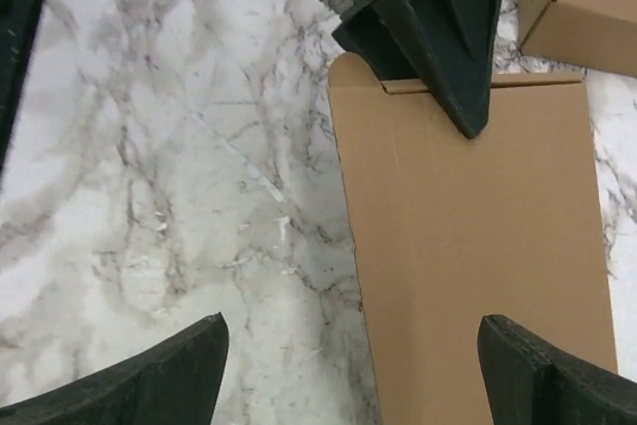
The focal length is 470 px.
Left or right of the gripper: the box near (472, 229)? Right.
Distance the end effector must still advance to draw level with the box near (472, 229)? Roughly 8.3 centimetres.
